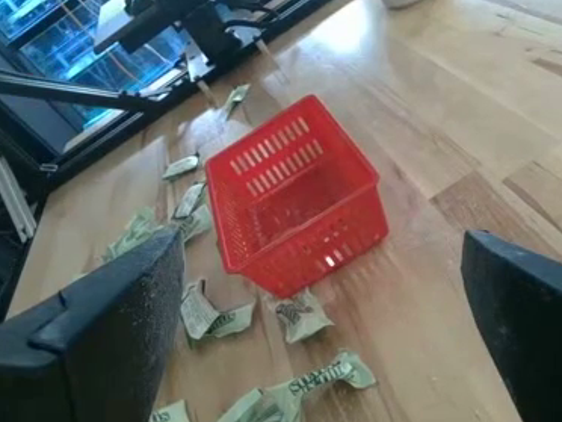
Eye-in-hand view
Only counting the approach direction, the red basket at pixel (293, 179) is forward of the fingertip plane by 30.9 cm.
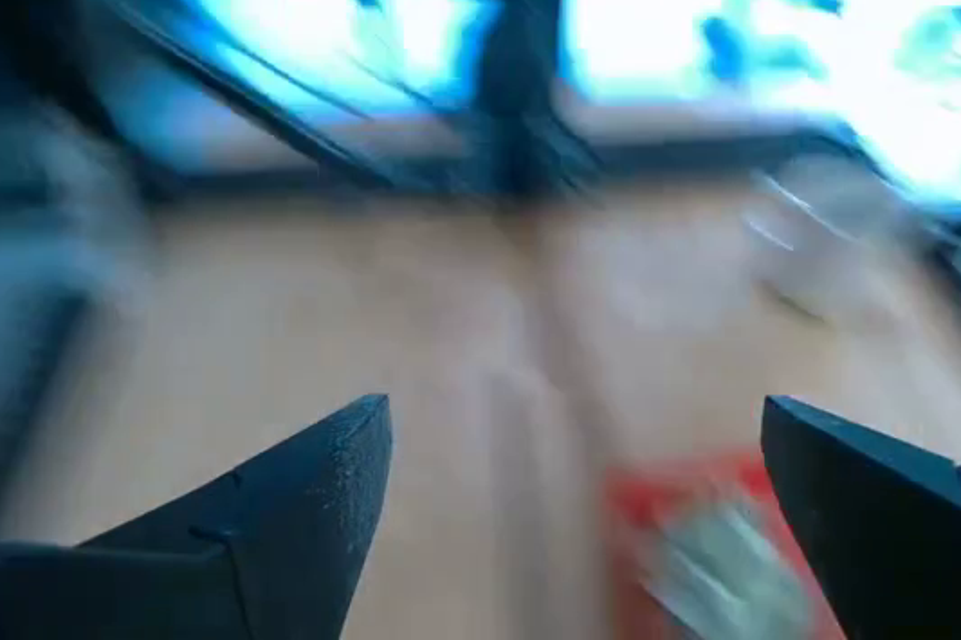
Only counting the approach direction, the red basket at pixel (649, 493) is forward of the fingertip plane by 22.5 cm.
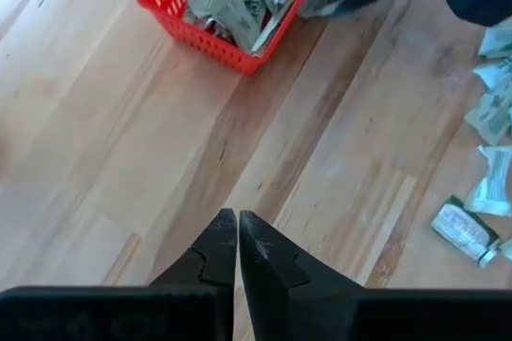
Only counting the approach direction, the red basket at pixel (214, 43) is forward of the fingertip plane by 16.4 cm.
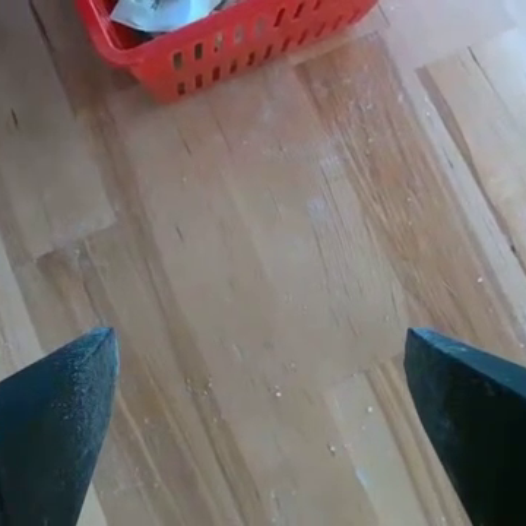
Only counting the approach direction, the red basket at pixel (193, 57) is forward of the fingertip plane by 7.1 cm.
